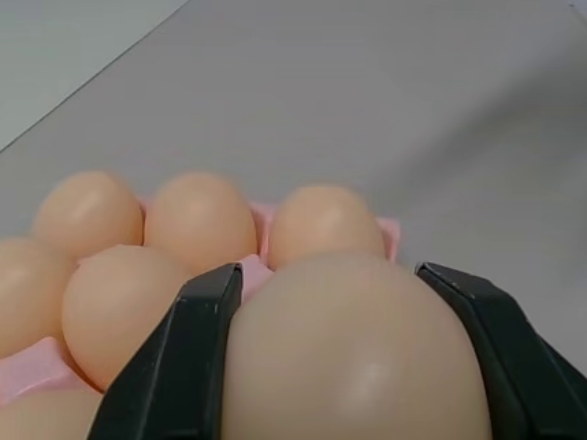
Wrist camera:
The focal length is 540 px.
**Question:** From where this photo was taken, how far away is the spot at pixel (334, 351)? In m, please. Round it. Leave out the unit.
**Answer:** 0.07

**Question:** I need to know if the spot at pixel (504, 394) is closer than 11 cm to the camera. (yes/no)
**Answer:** yes

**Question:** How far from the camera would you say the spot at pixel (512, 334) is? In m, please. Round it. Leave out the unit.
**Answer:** 0.07

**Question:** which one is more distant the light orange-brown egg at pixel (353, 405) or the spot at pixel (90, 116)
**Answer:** spot at pixel (90, 116)

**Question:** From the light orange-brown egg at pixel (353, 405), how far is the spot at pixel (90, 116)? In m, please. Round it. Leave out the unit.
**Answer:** 0.32

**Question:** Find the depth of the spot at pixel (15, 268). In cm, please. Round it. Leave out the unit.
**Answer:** 14

